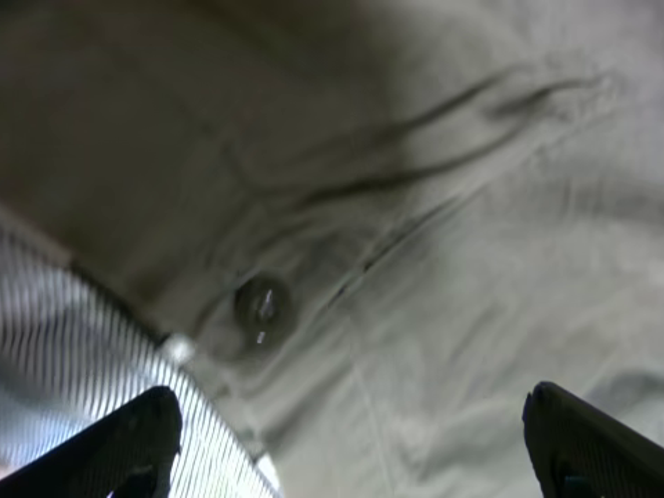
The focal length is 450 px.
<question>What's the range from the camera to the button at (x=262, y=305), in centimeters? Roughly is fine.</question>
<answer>13 centimeters</answer>
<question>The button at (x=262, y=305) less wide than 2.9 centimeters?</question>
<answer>yes</answer>
